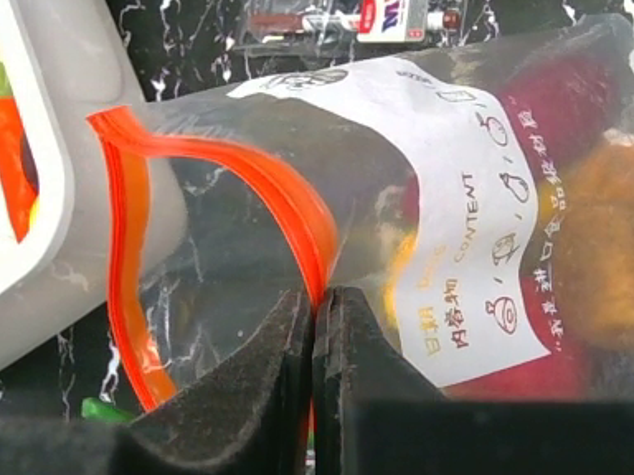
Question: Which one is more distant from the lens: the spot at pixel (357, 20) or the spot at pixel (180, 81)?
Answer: The spot at pixel (180, 81)

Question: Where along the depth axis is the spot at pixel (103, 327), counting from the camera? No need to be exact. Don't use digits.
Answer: Fifty-one centimetres

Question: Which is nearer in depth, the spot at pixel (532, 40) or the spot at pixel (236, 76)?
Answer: The spot at pixel (532, 40)

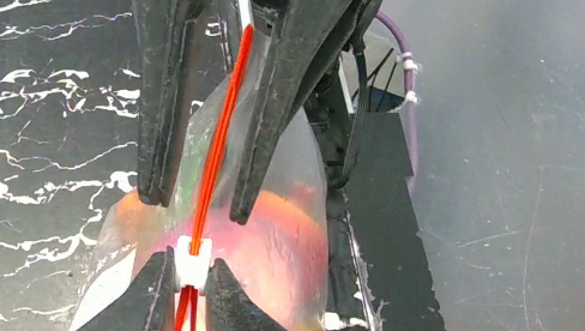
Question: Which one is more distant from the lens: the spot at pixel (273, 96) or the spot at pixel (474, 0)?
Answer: The spot at pixel (474, 0)

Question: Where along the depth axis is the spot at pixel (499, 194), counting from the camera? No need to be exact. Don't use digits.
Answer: Forty-seven centimetres

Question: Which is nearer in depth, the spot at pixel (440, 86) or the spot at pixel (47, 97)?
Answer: The spot at pixel (47, 97)

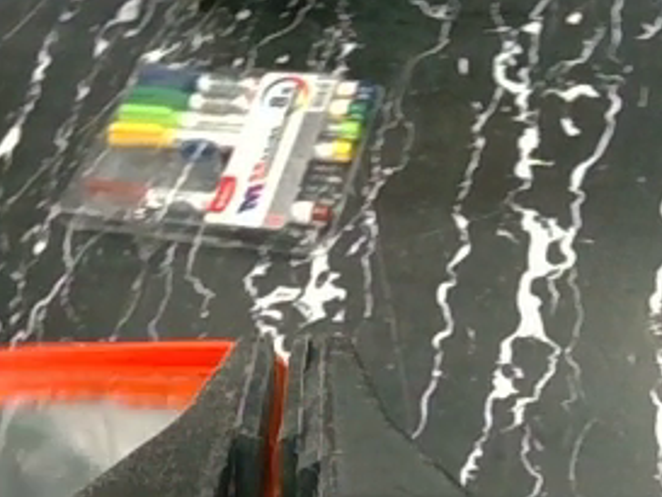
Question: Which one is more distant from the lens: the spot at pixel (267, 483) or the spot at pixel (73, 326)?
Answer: The spot at pixel (73, 326)

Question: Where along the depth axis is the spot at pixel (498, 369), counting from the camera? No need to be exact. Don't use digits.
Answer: Forty-three centimetres

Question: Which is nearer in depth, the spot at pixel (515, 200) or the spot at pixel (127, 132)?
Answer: The spot at pixel (515, 200)

